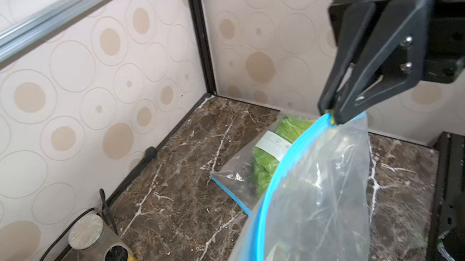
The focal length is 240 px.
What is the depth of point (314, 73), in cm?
72.1
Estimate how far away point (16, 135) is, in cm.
50.0
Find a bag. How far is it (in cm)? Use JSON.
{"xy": [243, 176], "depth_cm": 64.5}
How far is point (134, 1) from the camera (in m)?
0.624
